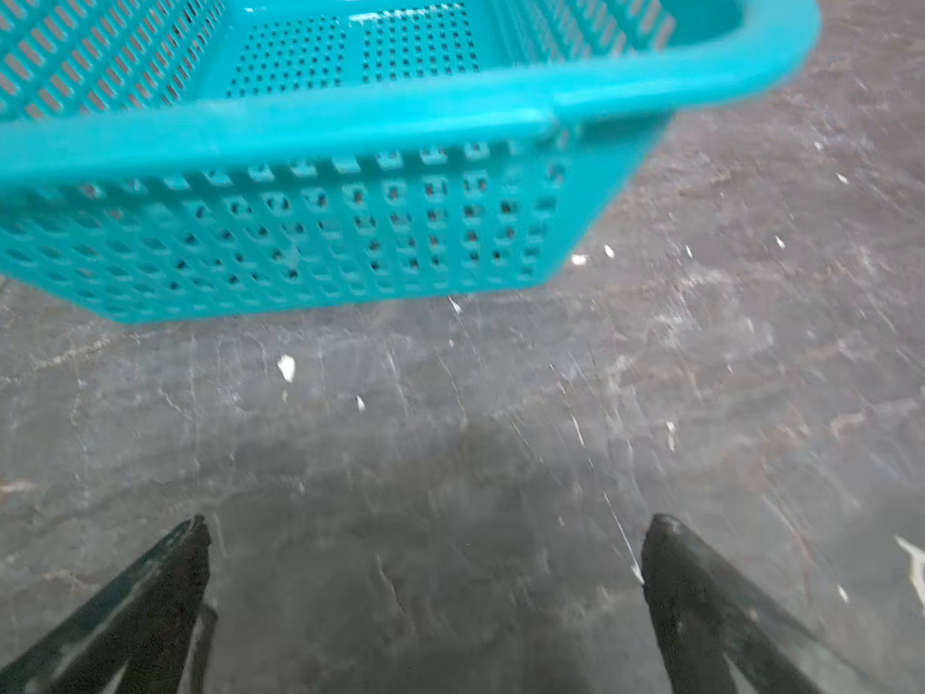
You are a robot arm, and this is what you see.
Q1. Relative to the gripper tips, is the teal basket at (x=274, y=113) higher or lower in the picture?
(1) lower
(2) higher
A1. 2

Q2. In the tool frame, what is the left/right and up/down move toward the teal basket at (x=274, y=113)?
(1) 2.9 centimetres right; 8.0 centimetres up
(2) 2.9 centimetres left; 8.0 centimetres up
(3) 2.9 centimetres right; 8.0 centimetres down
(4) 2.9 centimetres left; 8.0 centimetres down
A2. 2

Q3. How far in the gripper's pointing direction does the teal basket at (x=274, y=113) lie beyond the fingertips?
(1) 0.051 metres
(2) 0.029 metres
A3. 2

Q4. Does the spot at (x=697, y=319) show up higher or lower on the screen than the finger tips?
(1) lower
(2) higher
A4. 2

